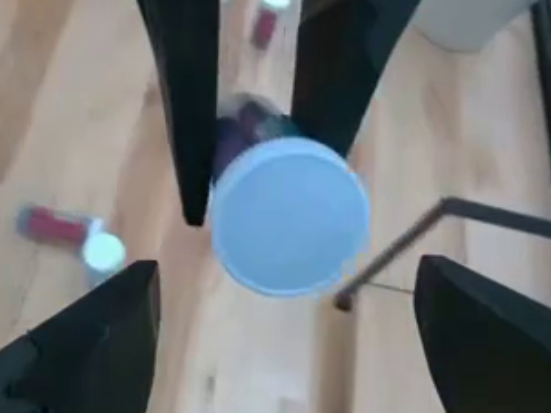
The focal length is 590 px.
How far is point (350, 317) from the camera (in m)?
0.47
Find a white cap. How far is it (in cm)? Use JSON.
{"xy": [288, 201], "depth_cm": 9.6}
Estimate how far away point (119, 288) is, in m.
0.09
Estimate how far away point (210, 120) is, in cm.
12.8
